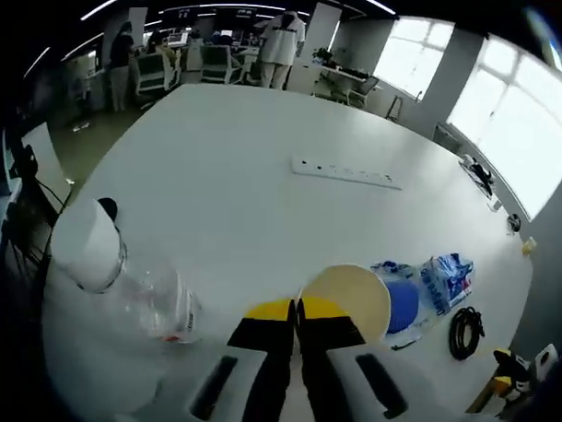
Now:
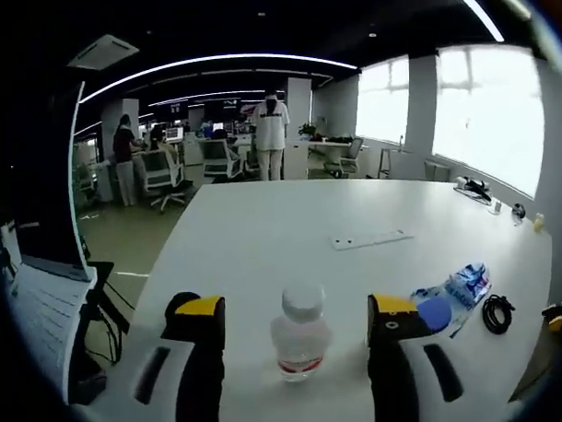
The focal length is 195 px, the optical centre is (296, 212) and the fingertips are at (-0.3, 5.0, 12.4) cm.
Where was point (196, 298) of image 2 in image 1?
[111, 205]
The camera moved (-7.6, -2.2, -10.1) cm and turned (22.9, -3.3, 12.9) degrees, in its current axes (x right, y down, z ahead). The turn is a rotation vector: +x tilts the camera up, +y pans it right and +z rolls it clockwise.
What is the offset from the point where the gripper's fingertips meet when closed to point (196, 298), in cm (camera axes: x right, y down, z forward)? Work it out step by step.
Match in image 1: (111, 205)
Lens distortion: too large to triangulate
Depth by eye: about 28.7 cm
Right of the camera: about -17.7 cm
Down from the camera: about 15.2 cm
From the fingertips = (right, down, depth) - fingertips = (-17.7, 15.2, 28.7) - (-0.3, 5.0, 12.4) = (-17.4, 10.2, 16.3) cm
Between the fingers? no
